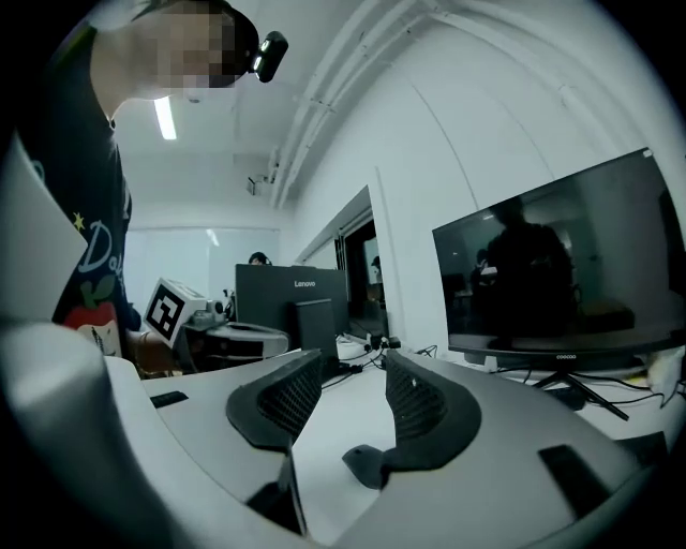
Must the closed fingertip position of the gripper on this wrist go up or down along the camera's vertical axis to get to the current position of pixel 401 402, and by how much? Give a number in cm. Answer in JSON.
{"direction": "down", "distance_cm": 3.2}

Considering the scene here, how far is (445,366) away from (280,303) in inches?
22.60

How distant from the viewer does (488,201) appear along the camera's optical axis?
18.00 inches

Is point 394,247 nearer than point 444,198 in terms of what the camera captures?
No

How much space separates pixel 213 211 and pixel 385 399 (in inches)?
130.74

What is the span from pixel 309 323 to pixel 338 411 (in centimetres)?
30.6

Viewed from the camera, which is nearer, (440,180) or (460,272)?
(460,272)

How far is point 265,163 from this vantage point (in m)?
2.493

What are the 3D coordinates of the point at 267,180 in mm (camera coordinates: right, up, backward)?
(-1423, 1599, -2400)

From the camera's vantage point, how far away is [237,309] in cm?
43.7

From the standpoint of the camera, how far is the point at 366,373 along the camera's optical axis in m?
0.550

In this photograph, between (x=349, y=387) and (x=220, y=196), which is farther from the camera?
(x=220, y=196)

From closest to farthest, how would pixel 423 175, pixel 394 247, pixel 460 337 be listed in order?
pixel 460 337
pixel 423 175
pixel 394 247

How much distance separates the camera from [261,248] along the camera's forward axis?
2.599m

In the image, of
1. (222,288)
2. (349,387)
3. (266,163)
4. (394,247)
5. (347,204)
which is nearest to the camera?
(349,387)

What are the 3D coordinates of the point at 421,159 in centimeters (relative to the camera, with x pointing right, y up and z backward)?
(36.1, 57.3, -67.7)

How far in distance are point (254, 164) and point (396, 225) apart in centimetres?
312.2

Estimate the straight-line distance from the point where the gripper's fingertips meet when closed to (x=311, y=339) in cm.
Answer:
51.0

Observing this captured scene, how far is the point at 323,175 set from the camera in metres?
1.732

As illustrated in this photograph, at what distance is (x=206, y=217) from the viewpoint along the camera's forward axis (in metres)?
2.113

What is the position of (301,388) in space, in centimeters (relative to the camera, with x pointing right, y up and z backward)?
(-3.0, -7.2, -8.7)

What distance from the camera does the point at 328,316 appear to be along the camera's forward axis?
0.647 meters

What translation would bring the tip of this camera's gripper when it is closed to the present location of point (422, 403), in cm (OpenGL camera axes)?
(4.7, -1.8, 3.7)

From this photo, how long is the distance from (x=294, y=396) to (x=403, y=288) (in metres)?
0.807

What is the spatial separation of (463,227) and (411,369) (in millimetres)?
427

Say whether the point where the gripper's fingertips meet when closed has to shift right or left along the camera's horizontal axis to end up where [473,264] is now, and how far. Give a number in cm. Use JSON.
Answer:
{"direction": "right", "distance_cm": 31.8}

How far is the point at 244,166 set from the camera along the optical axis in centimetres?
238.3
